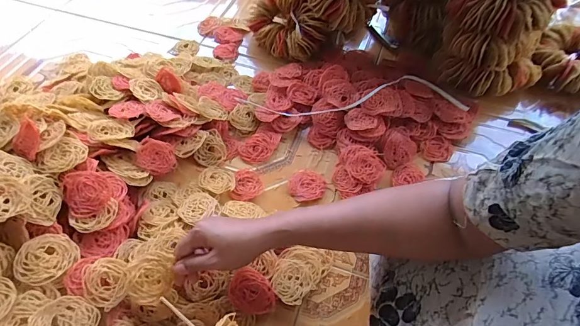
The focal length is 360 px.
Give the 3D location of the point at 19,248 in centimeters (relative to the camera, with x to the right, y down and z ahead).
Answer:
(-33.3, 10.6, 44.5)

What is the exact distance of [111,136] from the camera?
56.5 cm

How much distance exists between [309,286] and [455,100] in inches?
17.94

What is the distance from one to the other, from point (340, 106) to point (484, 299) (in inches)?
15.40

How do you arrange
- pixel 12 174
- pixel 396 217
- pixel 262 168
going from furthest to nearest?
pixel 262 168 → pixel 12 174 → pixel 396 217

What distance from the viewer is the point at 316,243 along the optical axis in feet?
1.420

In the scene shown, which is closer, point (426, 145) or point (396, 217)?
point (396, 217)

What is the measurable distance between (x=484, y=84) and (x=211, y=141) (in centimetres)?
53.8

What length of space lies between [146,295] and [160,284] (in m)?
0.018

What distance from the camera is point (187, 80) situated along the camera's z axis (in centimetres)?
72.2

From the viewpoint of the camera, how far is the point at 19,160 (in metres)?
0.486

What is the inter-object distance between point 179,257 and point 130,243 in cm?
11.3

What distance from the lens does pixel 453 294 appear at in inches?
16.28

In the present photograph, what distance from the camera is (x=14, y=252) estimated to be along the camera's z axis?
0.452 meters

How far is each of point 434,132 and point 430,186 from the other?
0.907 feet

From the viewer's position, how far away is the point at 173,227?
21.11 inches

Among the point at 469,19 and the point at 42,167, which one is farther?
the point at 469,19

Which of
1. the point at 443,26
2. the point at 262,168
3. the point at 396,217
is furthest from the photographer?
the point at 443,26

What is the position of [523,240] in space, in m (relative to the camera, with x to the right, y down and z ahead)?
(0.217, 0.072, 0.337)

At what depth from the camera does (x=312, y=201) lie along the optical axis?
0.595m

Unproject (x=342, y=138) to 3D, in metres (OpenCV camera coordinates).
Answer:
(0.096, -0.045, 0.658)

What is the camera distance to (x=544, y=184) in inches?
11.33

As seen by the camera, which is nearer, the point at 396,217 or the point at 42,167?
the point at 396,217
